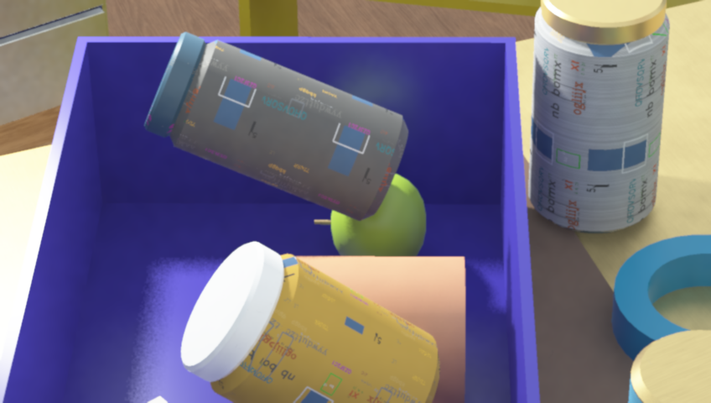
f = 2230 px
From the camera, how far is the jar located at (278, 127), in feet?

about 4.0 ft

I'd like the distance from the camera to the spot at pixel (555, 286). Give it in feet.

about 4.3 ft

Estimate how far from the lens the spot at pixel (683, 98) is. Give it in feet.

about 4.9 ft

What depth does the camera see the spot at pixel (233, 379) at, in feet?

about 3.5 ft

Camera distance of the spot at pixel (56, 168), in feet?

about 4.0 ft

